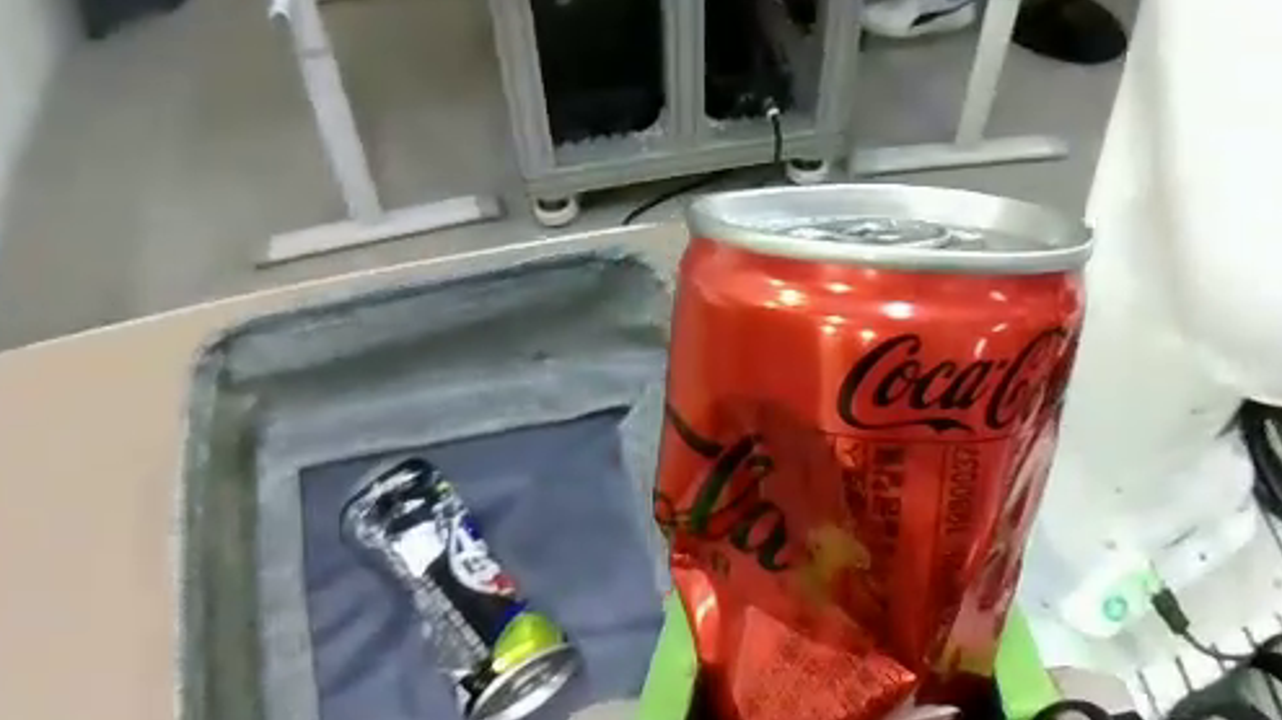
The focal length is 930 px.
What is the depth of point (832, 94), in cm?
169.7
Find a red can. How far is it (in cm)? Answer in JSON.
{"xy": [876, 340], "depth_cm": 9.4}
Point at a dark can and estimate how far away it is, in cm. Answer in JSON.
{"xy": [508, 659], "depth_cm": 34.7}
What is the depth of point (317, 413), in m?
0.42
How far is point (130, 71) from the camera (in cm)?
210.3
